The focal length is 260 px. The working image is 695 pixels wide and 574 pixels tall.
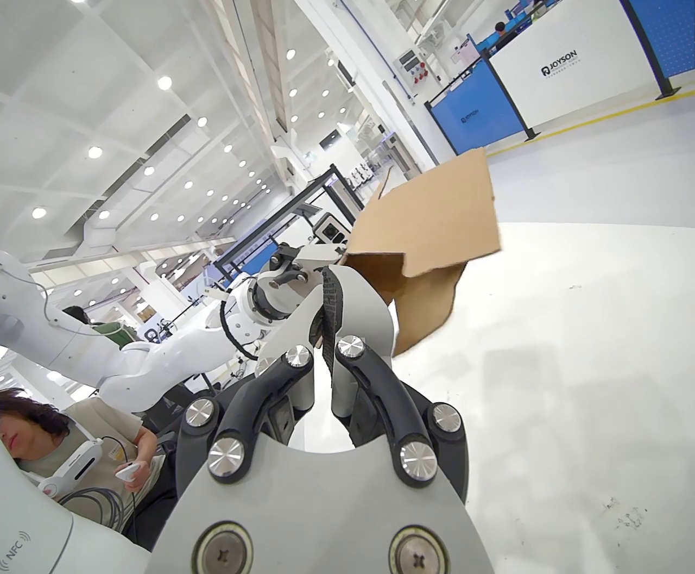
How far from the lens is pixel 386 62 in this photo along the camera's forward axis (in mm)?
3150

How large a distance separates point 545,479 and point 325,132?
6.383m

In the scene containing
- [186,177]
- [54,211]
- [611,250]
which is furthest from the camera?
[186,177]

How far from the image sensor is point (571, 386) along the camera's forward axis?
0.241m

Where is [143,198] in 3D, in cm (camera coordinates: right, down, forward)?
(-355.1, -151.8, 480.2)

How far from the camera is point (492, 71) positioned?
2.684m

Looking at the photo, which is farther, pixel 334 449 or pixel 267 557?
pixel 334 449

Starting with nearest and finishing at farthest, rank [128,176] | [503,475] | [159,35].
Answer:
[503,475] < [159,35] < [128,176]

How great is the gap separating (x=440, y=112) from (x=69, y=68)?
451.5 centimetres

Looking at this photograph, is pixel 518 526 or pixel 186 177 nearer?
pixel 518 526

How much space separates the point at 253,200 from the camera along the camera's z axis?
613.9cm

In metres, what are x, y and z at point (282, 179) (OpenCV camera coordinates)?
(-1.240, -2.346, 6.156)

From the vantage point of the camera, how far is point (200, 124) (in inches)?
175.13

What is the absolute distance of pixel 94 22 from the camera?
2.317m

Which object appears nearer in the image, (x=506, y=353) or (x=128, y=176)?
(x=506, y=353)

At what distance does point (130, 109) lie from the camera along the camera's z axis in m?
3.384

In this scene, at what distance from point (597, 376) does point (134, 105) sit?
4.975 meters

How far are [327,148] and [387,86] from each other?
8.254ft

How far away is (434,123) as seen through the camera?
3689 millimetres

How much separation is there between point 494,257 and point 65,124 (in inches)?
182.25

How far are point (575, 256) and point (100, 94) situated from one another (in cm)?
464.7

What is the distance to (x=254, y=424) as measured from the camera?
0.066m

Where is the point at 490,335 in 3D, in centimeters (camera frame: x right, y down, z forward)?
(22.5, 8.0, 36.5)
